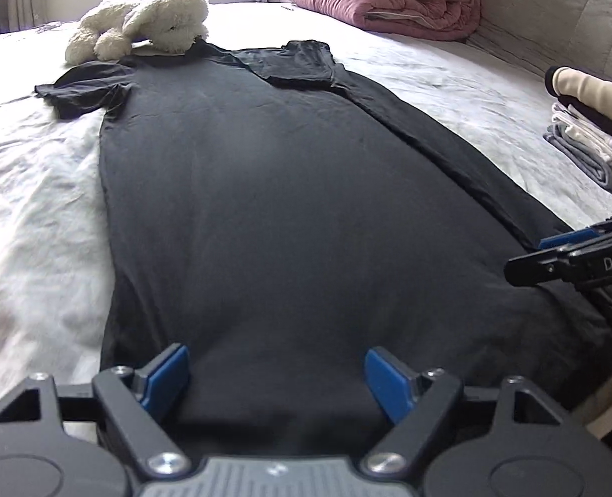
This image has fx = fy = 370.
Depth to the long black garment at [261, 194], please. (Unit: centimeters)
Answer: 23.8 cm
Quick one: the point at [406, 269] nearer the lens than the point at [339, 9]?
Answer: yes
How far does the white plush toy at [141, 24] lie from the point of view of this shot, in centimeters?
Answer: 50.1 cm
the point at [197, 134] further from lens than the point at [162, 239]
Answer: yes
